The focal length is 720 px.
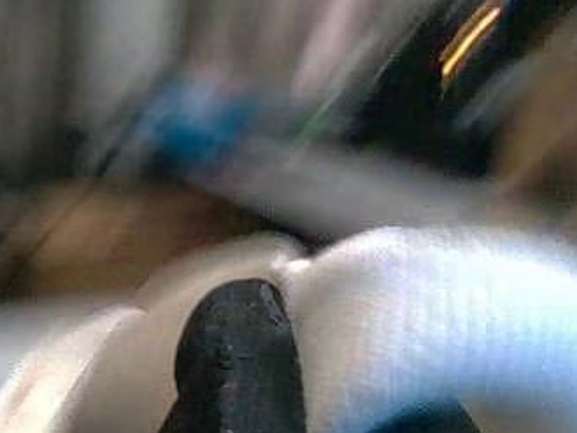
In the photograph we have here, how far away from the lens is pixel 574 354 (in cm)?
6.5

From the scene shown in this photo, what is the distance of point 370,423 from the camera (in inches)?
2.42

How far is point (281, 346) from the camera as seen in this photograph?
7.2 centimetres

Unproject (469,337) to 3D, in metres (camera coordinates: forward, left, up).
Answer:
(0.063, -0.016, -0.011)

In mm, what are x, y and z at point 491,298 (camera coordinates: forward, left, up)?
(65, -18, -7)

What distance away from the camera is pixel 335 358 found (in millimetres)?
65

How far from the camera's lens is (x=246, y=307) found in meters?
0.079

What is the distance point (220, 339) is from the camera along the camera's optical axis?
7.2cm

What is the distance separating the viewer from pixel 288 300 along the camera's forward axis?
0.275 feet

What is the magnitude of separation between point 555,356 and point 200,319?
36mm

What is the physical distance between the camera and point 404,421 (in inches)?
2.43

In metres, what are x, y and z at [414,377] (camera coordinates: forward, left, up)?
(0.062, -0.011, -0.014)

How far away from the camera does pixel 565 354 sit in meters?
0.065
